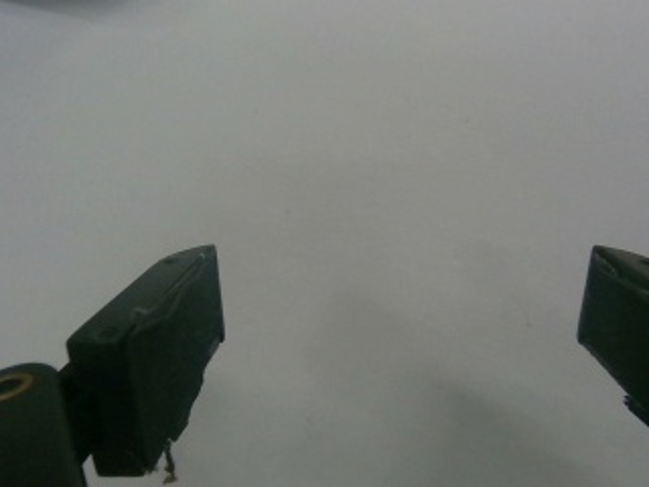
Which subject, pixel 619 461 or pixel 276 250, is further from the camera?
pixel 276 250

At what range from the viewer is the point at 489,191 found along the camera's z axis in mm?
168

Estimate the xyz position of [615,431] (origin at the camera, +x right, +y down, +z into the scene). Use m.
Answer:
(0.085, 0.055, 0.121)

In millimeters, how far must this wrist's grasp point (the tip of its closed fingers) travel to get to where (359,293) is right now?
39

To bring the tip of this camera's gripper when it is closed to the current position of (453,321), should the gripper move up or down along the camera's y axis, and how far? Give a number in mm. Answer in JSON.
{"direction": "down", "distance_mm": 19}

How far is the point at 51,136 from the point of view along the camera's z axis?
0.620 feet

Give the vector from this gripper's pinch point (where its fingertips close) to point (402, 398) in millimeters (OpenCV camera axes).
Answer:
(5, 40, 18)

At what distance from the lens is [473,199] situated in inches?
6.53

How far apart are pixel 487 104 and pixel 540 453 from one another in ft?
0.47

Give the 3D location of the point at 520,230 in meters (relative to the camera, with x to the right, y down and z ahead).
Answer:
(0.073, -0.005, 0.158)

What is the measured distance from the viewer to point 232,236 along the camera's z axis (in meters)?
0.16

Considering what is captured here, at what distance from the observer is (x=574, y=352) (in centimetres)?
13.3

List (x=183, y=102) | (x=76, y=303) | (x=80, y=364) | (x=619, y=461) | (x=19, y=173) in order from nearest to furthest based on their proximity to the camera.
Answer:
(x=80, y=364) < (x=619, y=461) < (x=76, y=303) < (x=19, y=173) < (x=183, y=102)

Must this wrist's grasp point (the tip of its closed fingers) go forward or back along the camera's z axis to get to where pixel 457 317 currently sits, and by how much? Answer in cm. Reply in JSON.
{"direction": "forward", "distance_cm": 3.0}

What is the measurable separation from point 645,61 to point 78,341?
265 mm

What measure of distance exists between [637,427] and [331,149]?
142 mm

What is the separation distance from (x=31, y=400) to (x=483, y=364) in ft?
0.38

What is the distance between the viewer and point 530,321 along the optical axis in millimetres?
139

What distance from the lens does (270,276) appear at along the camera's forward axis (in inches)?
6.01

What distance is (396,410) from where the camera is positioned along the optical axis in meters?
0.13

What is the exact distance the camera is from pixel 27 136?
0.19 m

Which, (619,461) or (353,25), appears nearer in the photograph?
(619,461)

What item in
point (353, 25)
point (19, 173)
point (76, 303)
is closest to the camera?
point (76, 303)

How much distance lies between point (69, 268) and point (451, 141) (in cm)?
15.1

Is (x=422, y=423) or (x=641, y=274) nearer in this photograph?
(x=641, y=274)

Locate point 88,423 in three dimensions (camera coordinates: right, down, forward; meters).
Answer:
(-0.035, 0.027, 0.069)

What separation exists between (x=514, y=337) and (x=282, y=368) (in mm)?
74
